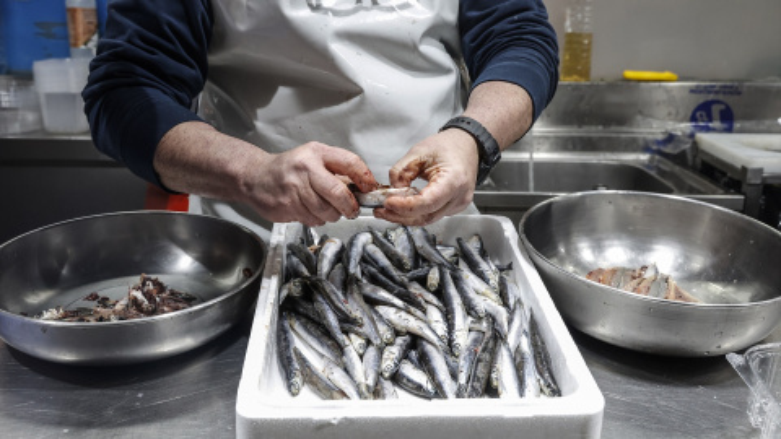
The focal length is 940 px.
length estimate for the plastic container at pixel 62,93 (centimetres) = 15.3
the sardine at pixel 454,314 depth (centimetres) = 93.1
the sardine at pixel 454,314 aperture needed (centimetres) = 1.9
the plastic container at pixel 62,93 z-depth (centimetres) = 194.9
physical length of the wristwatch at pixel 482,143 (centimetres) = 6.6
